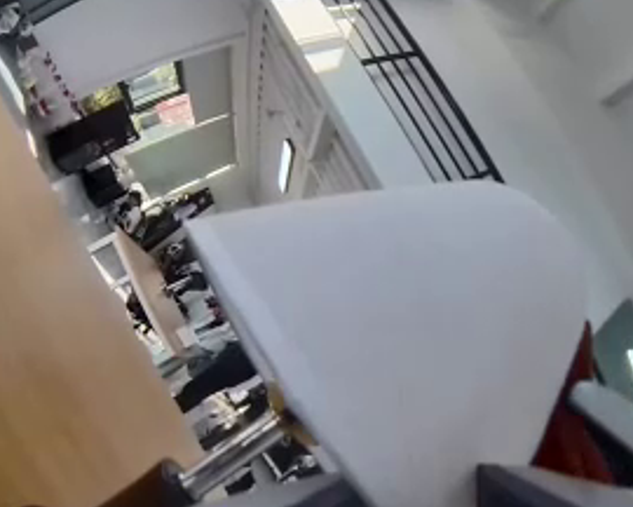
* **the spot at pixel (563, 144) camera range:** 3.41 m
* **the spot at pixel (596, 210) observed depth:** 3.23 m
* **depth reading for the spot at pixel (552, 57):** 3.76 m
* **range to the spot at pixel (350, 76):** 2.97 m
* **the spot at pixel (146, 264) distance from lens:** 2.79 m
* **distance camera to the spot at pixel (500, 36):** 3.74 m
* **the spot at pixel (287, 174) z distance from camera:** 4.37 m
